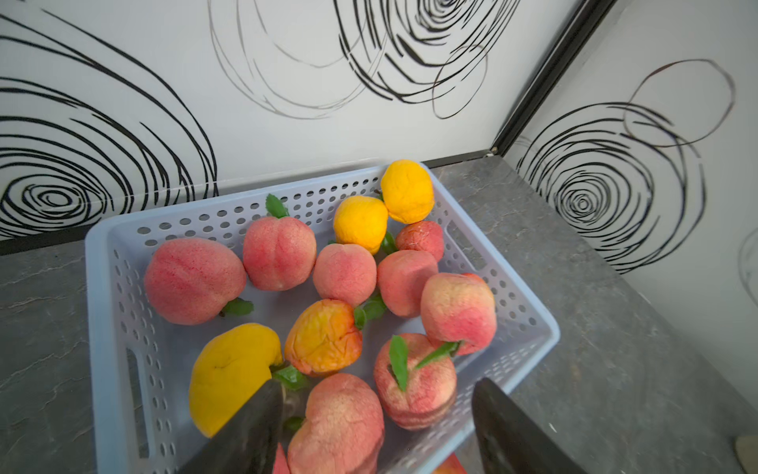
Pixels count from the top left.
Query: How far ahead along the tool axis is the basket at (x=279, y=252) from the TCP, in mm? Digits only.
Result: 153
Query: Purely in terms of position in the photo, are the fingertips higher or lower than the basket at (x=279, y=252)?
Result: lower
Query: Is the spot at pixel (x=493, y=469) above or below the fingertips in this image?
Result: below
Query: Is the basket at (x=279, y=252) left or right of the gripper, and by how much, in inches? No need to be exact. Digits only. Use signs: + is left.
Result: 4
